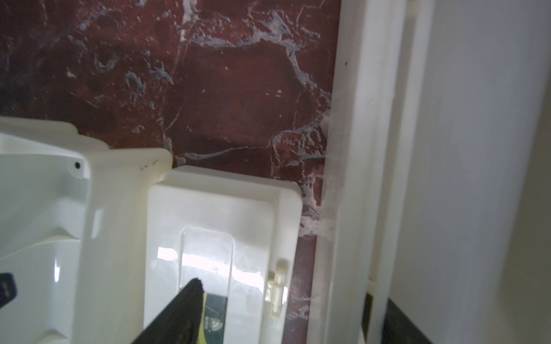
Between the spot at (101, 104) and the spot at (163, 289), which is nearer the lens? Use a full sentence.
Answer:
Of the spot at (163, 289) and the spot at (101, 104), the one in front from the camera's view is the spot at (163, 289).
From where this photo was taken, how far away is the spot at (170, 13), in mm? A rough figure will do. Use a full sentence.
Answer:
Seen from the camera, the spot at (170, 13) lies at a depth of 140 millimeters.
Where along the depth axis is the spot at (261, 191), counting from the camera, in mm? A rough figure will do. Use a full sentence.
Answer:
The photo places the spot at (261, 191) at a depth of 124 millimeters.
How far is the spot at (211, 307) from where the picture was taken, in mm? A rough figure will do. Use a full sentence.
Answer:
From the lens, the spot at (211, 307) is about 127 millimeters away.
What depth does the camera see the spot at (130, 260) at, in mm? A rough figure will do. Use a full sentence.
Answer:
The spot at (130, 260) has a depth from the camera of 138 millimeters.
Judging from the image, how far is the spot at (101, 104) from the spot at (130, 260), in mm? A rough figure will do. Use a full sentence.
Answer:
The distance separating the spot at (101, 104) and the spot at (130, 260) is roughly 104 millimeters.
